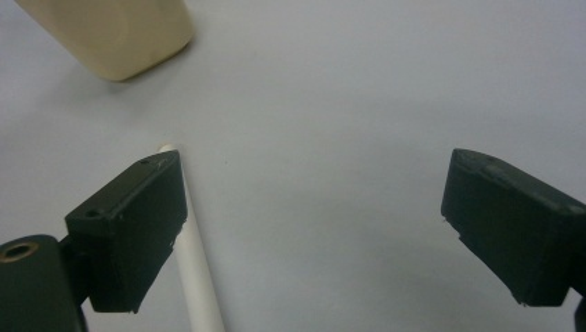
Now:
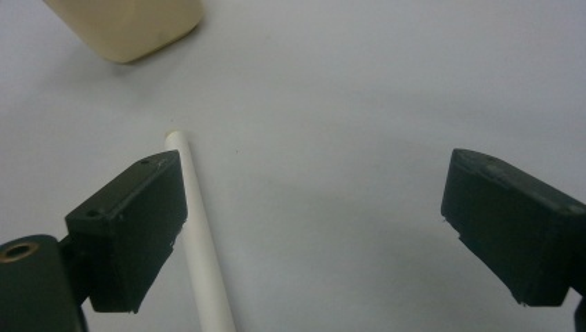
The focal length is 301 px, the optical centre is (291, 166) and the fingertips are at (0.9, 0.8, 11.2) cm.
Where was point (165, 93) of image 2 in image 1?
[157, 108]
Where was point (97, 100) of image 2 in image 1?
[93, 117]
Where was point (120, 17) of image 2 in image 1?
[114, 38]
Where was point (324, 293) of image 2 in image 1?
[313, 294]
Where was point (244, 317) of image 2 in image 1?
[234, 319]
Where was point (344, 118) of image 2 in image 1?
[335, 126]
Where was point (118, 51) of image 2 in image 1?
[112, 70]
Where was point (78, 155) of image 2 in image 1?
[74, 169]
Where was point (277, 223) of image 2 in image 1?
[266, 228]
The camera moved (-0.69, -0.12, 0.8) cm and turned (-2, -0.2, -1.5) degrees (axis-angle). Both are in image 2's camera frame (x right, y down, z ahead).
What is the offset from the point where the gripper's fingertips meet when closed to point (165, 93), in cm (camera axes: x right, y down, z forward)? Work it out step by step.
Match in image 1: (157, 108)
Lens distortion: small
Without the rotation = (157, 108) rotated by (2, 0.2, 1.5) degrees = (159, 94)
Parallax in x = 159 - 165 = -6 px, too small to triangulate
Depth by eye ~ 19.1 cm
Right of the camera = (x - centre x) * depth / focal length = (165 - 291) * 19.1 / 301 = -8.0 cm
Down from the camera = (y - centre y) * depth / focal length = (93 - 166) * 19.1 / 301 = -4.6 cm
From the fingertips = (right, down, depth) - fingertips = (-8.0, -4.6, 19.1) - (0.9, 0.8, 11.2) = (-8.9, -5.4, 7.9) cm
Between the fingers? no
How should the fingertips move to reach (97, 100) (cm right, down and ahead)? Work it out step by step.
Match in image 1: (93, 117)
Lens distortion: small
Without the rotation = (93, 117) rotated by (2, 0.2, 1.5) degrees = (95, 101)
Parallax in x = 95 - 97 = -2 px, too small to triangulate
Depth by eye ~ 20.0 cm
Right of the camera ~ -13.1 cm
Down from the camera ~ -4.5 cm
From the fingertips = (right, down, depth) - fingertips = (-13.1, -4.5, 20.0) - (0.9, 0.8, 11.2) = (-14.0, -5.3, 8.8) cm
Between the fingers? no
